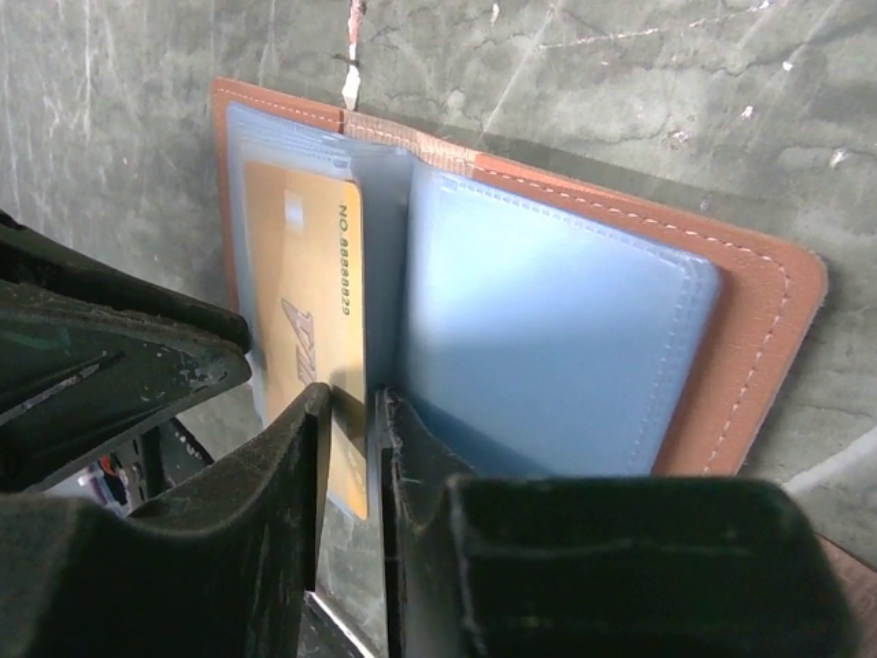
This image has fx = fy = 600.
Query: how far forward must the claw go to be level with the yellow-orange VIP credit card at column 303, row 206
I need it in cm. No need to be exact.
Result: 3 centimeters
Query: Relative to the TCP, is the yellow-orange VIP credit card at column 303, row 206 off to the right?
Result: no
